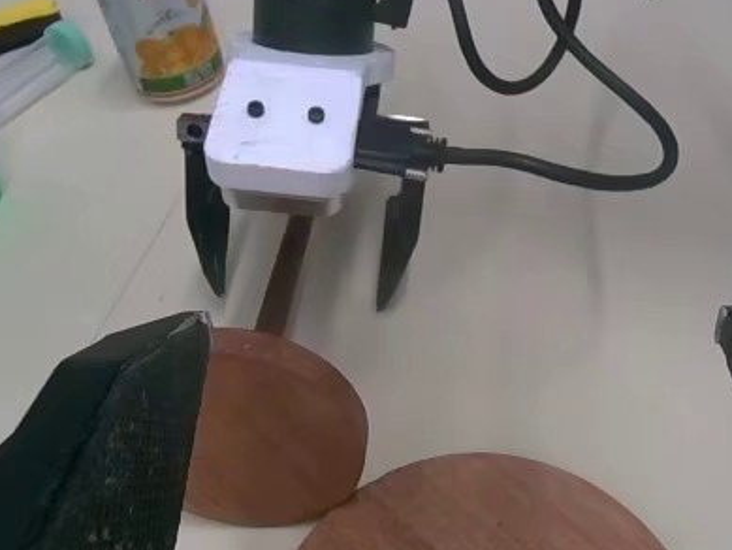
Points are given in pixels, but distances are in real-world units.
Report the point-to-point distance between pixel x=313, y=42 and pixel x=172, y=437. Approx. 20.6 cm.
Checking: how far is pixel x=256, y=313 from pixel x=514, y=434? Approx. 13.5 cm.
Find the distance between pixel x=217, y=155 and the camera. Approx. 23.1 cm.
